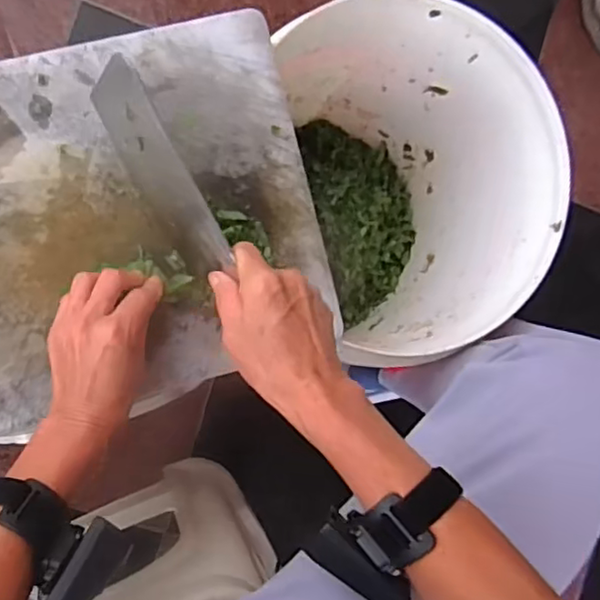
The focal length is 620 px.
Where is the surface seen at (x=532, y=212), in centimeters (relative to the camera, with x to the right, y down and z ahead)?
(21.1, -7.7, 64.4)

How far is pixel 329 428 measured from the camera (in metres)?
0.36

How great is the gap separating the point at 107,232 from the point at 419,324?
1.177 feet

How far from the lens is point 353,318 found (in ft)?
2.77

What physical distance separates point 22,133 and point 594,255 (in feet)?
2.76

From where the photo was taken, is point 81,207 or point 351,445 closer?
point 351,445

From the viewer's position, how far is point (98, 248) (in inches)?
18.89

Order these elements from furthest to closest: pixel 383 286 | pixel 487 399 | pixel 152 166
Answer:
1. pixel 383 286
2. pixel 487 399
3. pixel 152 166

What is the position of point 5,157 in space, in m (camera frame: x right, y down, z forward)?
(-0.230, -0.109, 0.468)

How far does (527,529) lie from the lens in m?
0.41

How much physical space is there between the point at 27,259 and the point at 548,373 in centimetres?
38.8

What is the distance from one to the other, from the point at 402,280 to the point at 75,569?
0.59 metres

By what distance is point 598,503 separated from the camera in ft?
1.40

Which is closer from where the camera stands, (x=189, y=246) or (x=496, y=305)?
(x=189, y=246)

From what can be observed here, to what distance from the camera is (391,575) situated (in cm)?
37.2

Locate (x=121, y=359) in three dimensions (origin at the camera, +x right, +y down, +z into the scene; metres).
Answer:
(-0.123, 0.041, 0.409)

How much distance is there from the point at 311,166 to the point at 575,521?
0.52m

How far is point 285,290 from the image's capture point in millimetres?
391

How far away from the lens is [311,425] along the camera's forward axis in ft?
1.21

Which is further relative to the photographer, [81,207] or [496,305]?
[496,305]

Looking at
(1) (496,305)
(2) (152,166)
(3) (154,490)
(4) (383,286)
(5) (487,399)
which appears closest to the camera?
(2) (152,166)

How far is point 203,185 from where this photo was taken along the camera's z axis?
50.0 centimetres

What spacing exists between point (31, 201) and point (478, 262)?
0.46 metres
